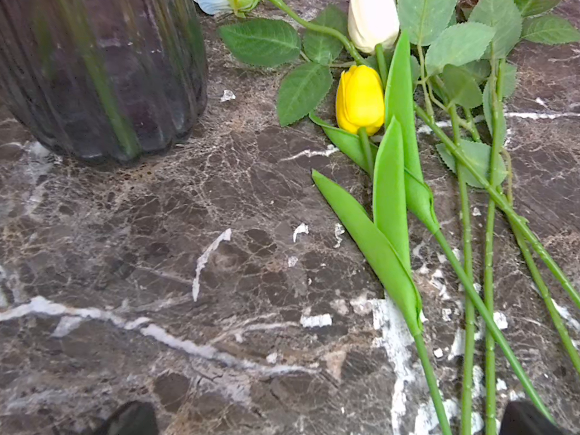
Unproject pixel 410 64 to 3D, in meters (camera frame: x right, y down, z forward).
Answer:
(0.091, -0.107, 0.270)

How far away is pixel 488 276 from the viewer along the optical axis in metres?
0.23

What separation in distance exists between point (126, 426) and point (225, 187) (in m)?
0.16

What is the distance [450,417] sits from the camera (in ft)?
0.68

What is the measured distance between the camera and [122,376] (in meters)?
0.19

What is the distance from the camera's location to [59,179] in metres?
0.22

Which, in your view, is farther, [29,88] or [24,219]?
[24,219]

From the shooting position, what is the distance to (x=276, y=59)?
0.876ft

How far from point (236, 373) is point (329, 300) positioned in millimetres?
62

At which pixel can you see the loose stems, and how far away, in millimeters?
(483, 310), 218 millimeters

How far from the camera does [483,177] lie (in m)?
0.26

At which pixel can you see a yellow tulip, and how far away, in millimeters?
(359, 98), 240 millimeters

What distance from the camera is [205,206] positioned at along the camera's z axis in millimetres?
229

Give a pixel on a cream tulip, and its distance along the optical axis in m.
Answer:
(373, 14), 0.259 m

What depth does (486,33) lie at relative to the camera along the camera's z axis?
0.884 ft

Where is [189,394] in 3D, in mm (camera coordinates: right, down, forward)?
(-48, 82, 194)

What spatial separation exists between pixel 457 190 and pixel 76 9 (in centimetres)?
23.5

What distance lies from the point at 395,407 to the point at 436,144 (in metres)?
0.17

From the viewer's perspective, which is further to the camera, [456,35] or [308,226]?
[456,35]
